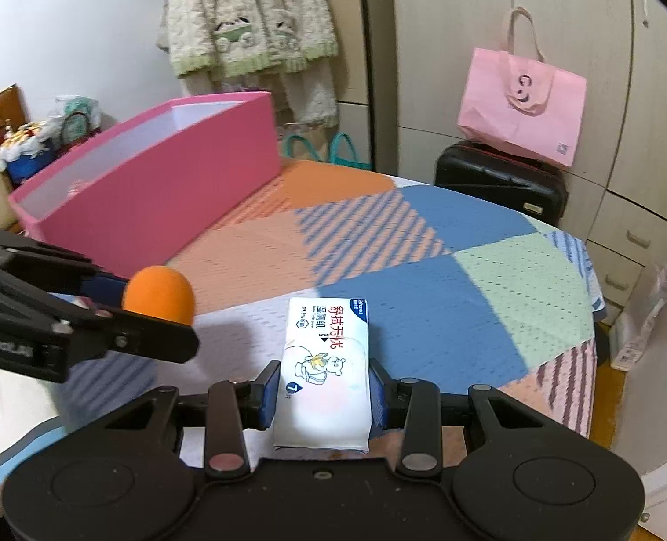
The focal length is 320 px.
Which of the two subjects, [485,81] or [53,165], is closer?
[53,165]

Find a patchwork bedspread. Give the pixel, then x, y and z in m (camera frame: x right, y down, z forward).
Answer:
(481, 297), at (0.109, 0.019, 0.224)

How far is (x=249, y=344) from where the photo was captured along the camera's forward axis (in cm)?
20.7

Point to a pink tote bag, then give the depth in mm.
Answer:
(522, 109), 628 mm

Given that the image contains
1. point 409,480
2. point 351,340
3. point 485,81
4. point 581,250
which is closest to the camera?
point 409,480

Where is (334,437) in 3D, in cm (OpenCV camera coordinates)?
(0.1, 6.3, 11.3)

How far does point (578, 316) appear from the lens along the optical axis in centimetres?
20.5

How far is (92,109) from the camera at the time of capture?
2.949 ft

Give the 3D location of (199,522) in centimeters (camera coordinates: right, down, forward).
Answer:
(-2.1, 3.9, 3.7)

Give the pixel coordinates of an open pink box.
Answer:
(161, 187)

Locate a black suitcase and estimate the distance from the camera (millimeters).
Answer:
[499, 183], 696 millimeters

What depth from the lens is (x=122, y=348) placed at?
111 millimetres

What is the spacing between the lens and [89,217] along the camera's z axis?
19.4 cm

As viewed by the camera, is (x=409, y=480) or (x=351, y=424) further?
(x=351, y=424)

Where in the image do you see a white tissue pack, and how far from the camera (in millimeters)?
(322, 372), 132 millimeters

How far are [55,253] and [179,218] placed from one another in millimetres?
143

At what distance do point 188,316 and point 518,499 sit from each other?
158 mm

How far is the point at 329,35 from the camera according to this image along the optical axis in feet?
2.879

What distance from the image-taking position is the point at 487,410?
0.241 feet

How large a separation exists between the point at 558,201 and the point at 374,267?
2.125ft

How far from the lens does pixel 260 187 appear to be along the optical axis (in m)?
0.371

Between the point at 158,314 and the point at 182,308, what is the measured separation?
0.047ft
